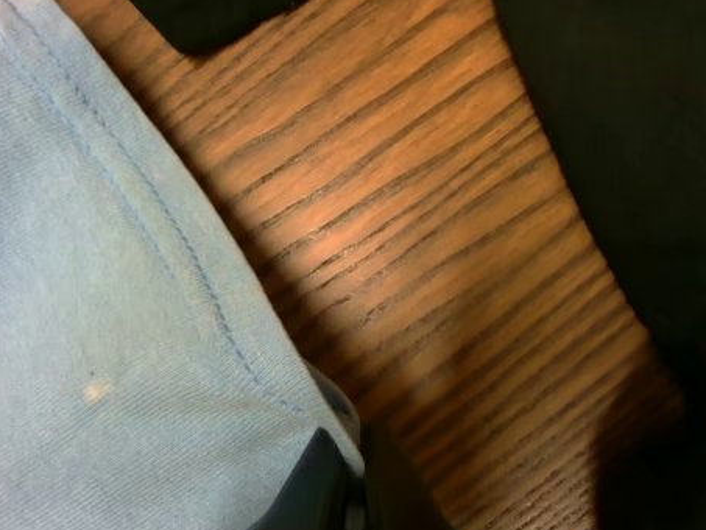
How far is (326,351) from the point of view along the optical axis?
0.121 m

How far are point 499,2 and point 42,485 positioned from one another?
162 millimetres

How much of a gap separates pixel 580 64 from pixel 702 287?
0.059m

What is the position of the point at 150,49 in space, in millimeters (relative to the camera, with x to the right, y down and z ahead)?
(-54, -57, 133)

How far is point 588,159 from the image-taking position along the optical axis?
0.118 metres

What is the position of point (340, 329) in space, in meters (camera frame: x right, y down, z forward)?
(-0.003, 0.015, 0.121)

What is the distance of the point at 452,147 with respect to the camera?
0.123m

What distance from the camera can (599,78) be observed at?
0.119 m

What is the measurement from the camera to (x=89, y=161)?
12.1cm

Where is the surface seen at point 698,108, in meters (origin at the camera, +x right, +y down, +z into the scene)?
(0.081, -0.037, 0.116)

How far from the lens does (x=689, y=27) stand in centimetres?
11.8

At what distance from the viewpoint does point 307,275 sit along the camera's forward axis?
0.123m

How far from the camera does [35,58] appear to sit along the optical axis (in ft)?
0.396

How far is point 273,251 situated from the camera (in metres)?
0.125

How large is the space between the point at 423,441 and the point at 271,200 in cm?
6.8

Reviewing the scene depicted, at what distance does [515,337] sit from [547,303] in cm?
1.1

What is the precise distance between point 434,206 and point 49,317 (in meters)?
0.097

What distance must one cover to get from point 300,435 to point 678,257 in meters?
0.094
